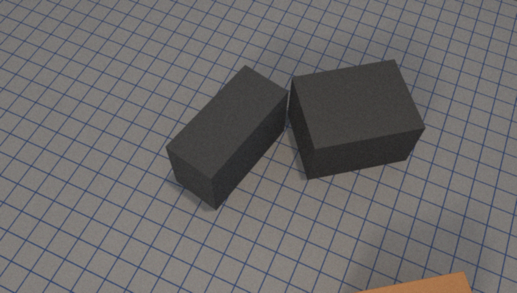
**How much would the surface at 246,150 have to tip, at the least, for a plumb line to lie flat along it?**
0°.

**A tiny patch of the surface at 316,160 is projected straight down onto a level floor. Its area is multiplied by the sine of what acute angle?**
0°.

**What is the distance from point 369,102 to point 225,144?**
12cm.

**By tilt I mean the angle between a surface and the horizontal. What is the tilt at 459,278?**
0°.

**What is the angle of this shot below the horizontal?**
61°.

